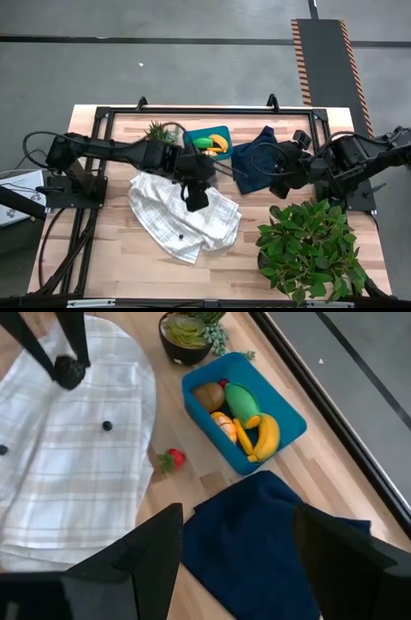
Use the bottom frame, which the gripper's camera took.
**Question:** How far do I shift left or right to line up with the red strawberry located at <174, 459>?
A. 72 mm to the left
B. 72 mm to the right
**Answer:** A

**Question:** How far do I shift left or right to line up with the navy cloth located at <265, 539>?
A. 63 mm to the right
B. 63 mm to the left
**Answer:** A

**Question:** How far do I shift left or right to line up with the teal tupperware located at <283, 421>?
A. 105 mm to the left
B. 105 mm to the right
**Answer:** B

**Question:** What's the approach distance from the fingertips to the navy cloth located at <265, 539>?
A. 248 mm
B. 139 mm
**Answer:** A

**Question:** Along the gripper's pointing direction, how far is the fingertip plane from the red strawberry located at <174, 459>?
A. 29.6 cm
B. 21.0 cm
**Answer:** A

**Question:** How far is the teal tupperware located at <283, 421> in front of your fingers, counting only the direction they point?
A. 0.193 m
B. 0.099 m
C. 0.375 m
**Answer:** C

